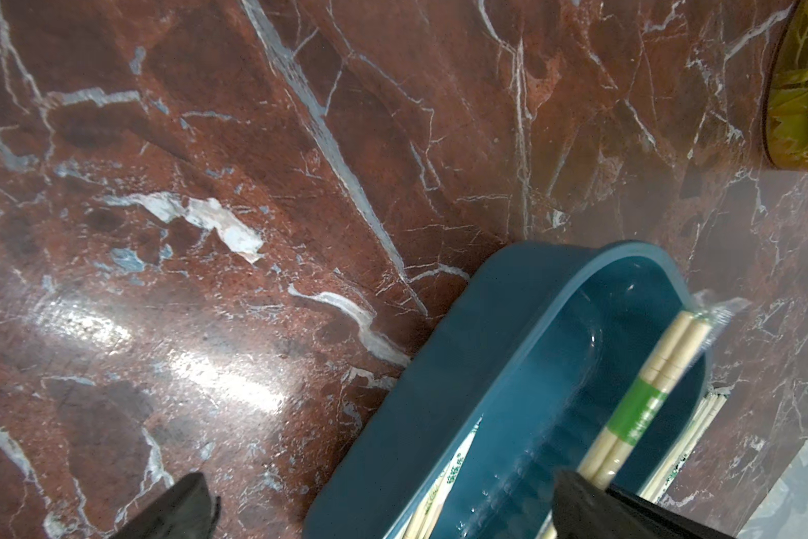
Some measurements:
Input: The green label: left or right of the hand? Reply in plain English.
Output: Right, I think.
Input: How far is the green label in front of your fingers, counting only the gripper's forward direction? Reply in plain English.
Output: 4.1 cm more.
